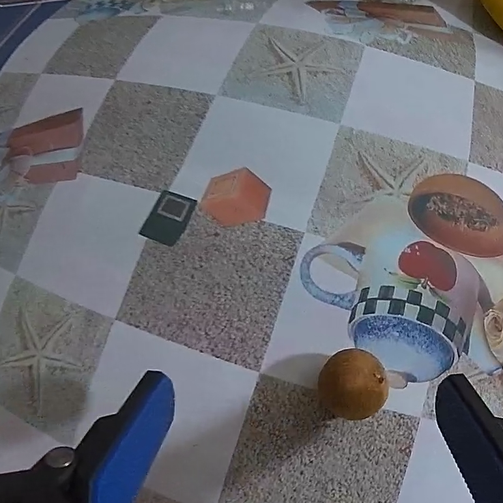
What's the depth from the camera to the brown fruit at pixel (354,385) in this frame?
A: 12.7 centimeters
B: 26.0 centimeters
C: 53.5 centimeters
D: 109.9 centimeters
A
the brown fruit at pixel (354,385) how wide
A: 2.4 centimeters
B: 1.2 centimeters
A
